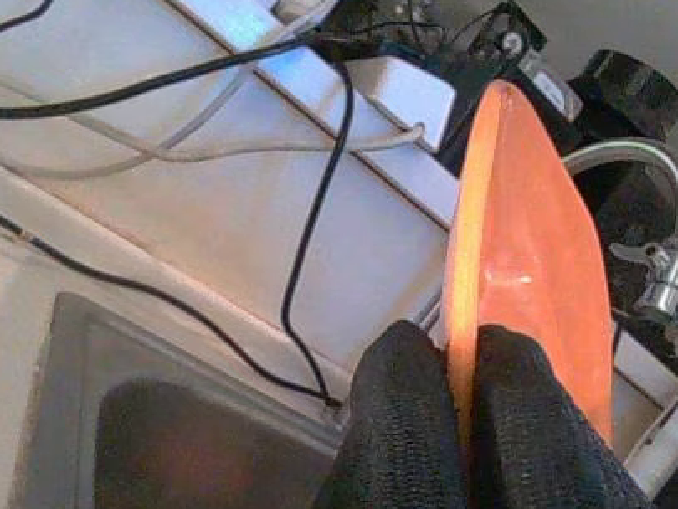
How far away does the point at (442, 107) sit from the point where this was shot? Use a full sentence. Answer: The point at (442, 107) lies at roughly 54.0cm from the camera.
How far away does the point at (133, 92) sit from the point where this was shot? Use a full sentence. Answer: The point at (133, 92) lies at roughly 43.2cm from the camera.
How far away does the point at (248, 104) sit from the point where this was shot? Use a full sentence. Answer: The point at (248, 104) lies at roughly 52.5cm from the camera.
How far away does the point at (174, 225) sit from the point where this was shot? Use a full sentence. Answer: The point at (174, 225) lies at roughly 54.5cm from the camera.
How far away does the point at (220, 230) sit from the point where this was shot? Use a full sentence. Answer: The point at (220, 230) lies at roughly 55.6cm from the camera.
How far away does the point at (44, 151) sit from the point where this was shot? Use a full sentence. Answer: The point at (44, 151) lies at roughly 49.6cm from the camera.
